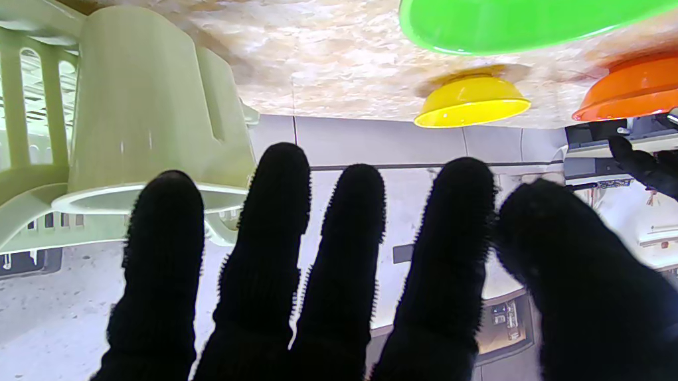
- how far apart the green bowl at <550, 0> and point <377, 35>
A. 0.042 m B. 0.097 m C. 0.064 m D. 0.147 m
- D
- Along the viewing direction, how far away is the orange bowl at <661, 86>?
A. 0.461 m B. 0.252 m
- A
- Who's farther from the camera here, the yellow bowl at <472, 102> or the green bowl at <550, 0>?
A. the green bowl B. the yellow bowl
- B
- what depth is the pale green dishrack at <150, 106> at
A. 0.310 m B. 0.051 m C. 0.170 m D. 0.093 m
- C
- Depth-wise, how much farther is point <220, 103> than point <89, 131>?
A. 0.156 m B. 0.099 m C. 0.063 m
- C
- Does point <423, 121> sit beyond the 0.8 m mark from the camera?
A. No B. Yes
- A
